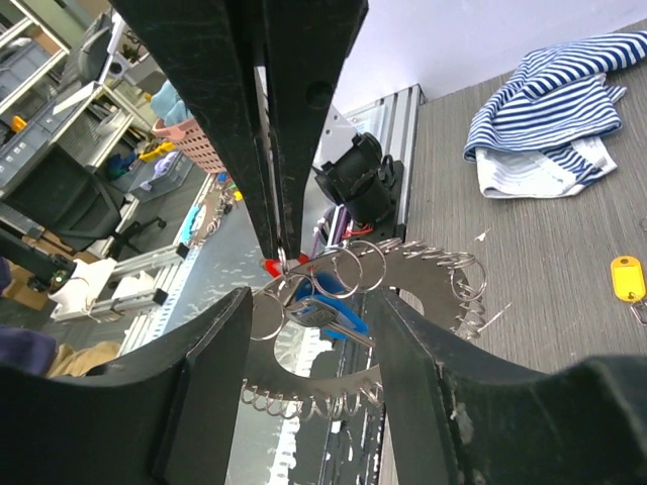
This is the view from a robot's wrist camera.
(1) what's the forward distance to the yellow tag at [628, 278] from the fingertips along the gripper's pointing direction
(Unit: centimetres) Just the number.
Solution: 12.5
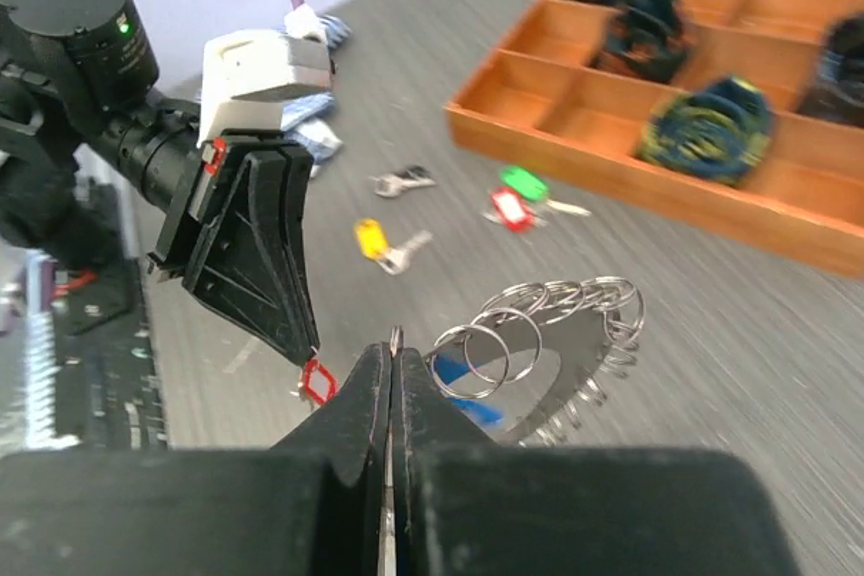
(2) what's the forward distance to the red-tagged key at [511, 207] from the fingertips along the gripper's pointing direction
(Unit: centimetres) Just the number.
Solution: 29.2
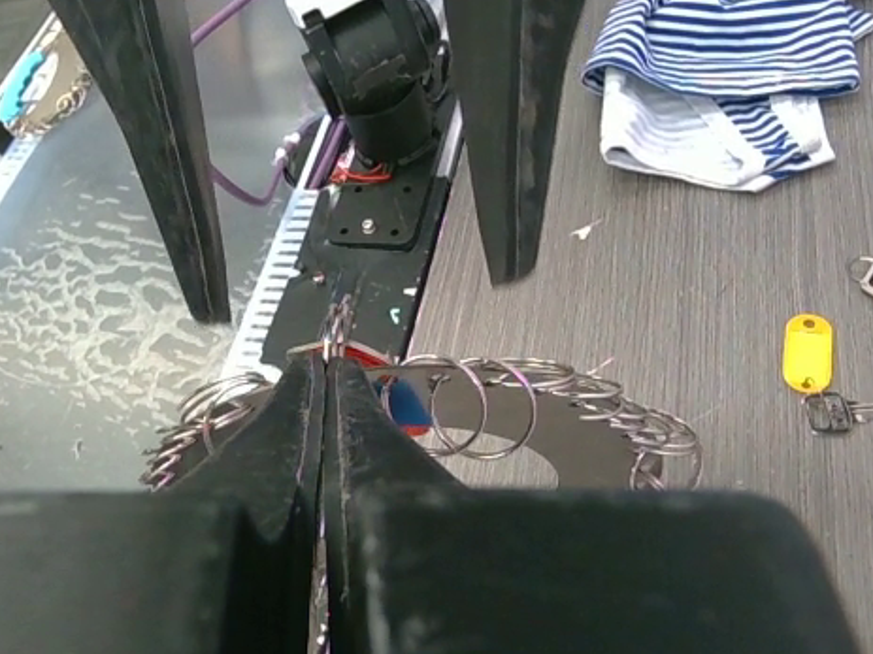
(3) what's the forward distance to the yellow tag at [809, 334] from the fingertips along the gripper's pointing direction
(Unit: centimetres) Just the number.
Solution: 15.4
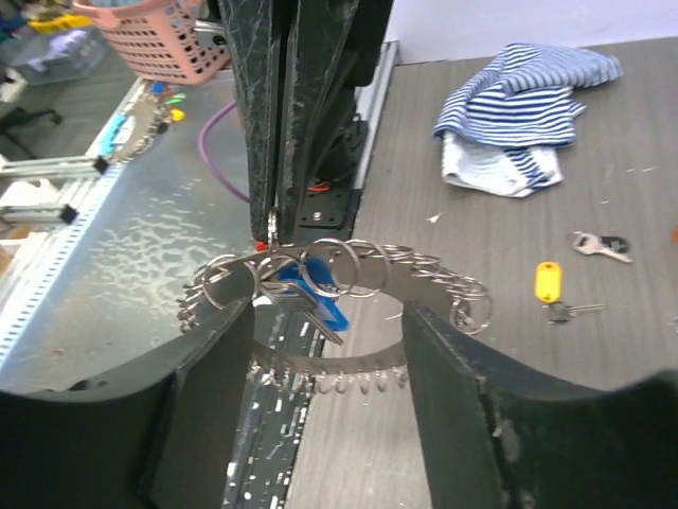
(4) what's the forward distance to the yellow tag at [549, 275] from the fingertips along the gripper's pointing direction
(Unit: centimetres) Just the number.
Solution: 18.5
